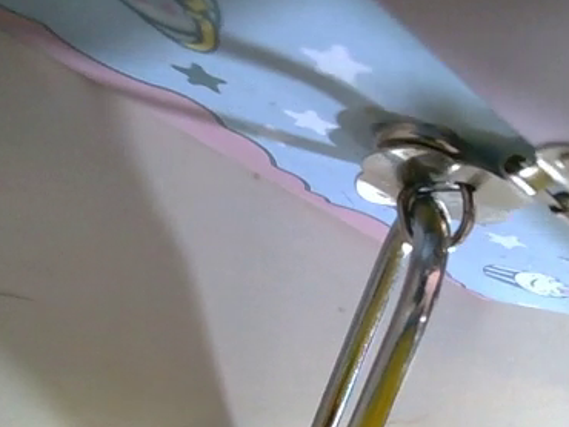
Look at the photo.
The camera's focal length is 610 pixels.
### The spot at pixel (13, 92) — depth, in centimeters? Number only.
8.6

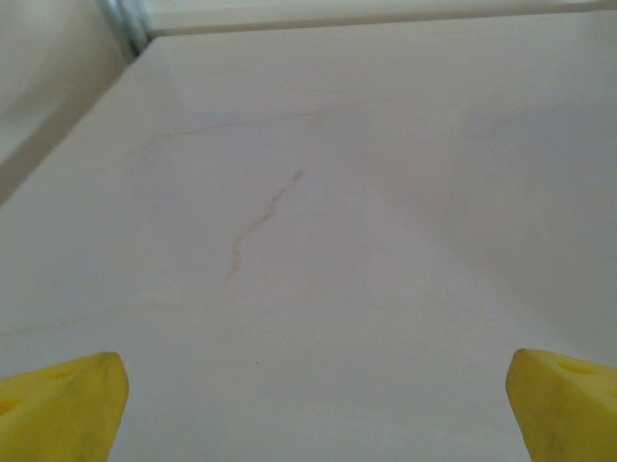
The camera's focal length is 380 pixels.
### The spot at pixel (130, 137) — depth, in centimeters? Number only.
30.3

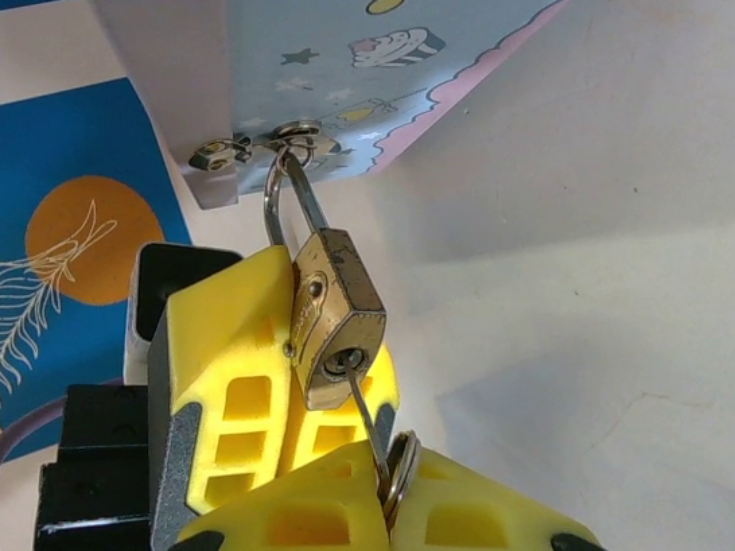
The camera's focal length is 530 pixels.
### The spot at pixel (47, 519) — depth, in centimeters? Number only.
13.5

